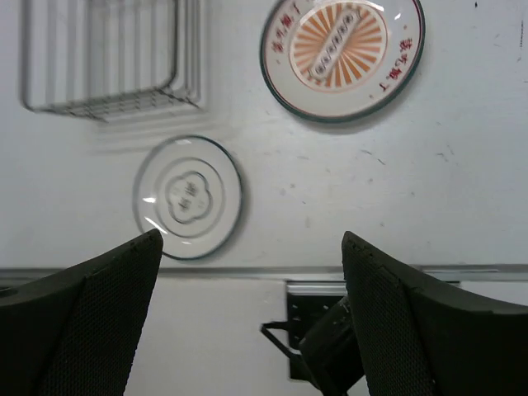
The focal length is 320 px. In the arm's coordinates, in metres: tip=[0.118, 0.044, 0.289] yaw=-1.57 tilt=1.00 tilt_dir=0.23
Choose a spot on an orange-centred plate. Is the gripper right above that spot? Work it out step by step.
Orange-centred plate: at (341, 51)
Going straight down, the gripper lands at: (333, 231)
Error right in the image ≈ 0.014 m
Error up in the image ≈ 0.231 m
Image right, in the arm's axes = (cos(yaw), sin(yaw)) = (cos(-1.57), sin(-1.57)) = (0.001, -1.000)
Image up, in the arm's axes = (-sin(yaw), cos(yaw)) = (1.000, 0.001)
Move = error right × image right + error up × image up = 0.014 × (0.001, -1.000) + 0.231 × (1.000, 0.001) = (0.231, -0.014) m
Target = tip + move = (0.118, 0.044) + (0.231, -0.014) = (0.349, 0.030) m
Length of the move = √(0.231² + (-0.014)²) = 0.231 m
Lined up (within 0.02 m)? 0.231 ≥ 0.02, so no
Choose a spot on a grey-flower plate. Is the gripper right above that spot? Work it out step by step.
Grey-flower plate: at (188, 198)
Going straight down, the gripper lands at: (333, 231)
Error right in the image ≈ -0.211 m
Error up in the image ≈ 0.046 m
Image right, in the arm's axes = (cos(yaw), sin(yaw)) = (cos(-1.57), sin(-1.57)) = (0.001, -1.000)
Image up, in the arm's axes = (-sin(yaw), cos(yaw)) = (1.000, 0.001)
Move = error right × image right + error up × image up = -0.211 × (0.001, -1.000) + 0.046 × (1.000, 0.001) = (0.046, 0.211) m
Target = tip + move = (0.118, 0.044) + (0.046, 0.211) = (0.164, 0.255) m
Length of the move = √(0.046² + 0.211²) = 0.216 m
Lined up (within 0.02 m)? 0.216 ≥ 0.02, so no
